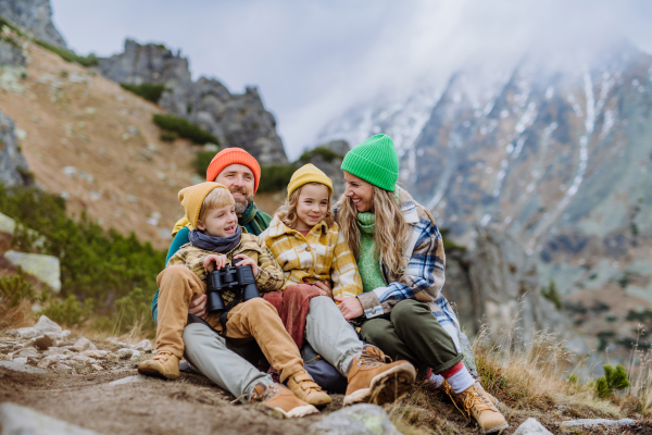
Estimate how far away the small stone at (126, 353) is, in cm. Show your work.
Opposite edges: (116, 353), (139, 353)
Physical size ≈ 22.6 cm
Size in pixels = 139 − 116 = 23 px
Focal length ≈ 410 px
Depth = focal length × physical size / size in pixels = 410 × 22.6 / 23 = 402.9 cm
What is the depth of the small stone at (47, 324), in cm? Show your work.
Opposite edges: (39, 318), (60, 332)
Physical size ≈ 28.0 cm
Size in pixels = √((60 − 39)² + (332 − 318)²) = 25 px
Depth = focal length × physical size / size in pixels = 410 × 28.0 / 25 = 459.2 cm
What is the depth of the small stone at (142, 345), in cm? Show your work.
Opposite edges: (133, 347), (152, 347)
Physical size ≈ 20.7 cm
Size in pixels = 152 − 133 = 19 px
Depth = focal length × physical size / size in pixels = 410 × 20.7 / 19 = 446.7 cm
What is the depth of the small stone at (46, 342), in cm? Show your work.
Opposite edges: (34, 345), (56, 335)
Physical size ≈ 22.5 cm
Size in pixels = √((56 − 34)² + (345 − 335)²) = 24 px
Depth = focal length × physical size / size in pixels = 410 × 22.5 / 24 = 384.4 cm
